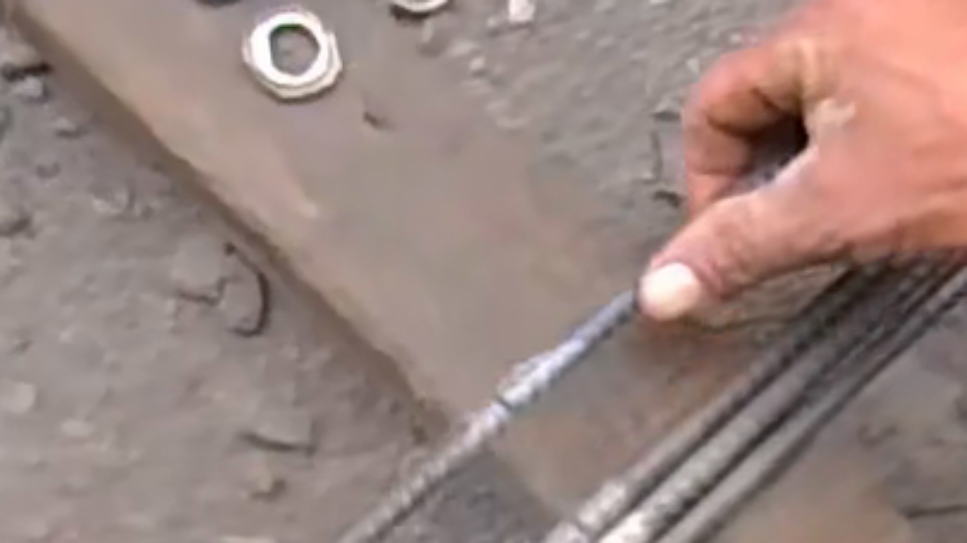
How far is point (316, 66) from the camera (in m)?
0.496
